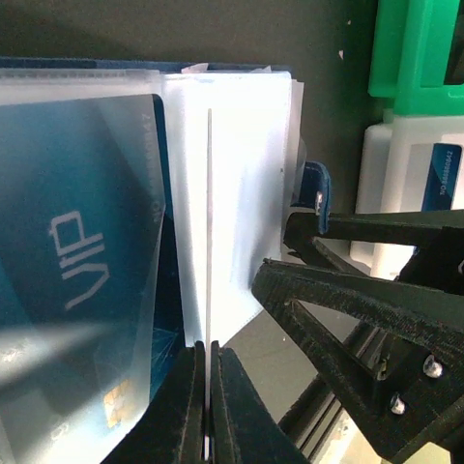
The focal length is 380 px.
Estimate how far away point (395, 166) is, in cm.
23.2
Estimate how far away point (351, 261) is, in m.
0.299
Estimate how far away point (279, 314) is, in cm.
14.4
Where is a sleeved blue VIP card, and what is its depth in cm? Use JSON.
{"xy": [43, 192], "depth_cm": 6.9}
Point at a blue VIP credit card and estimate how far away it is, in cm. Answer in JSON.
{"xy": [446, 161], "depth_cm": 23.0}
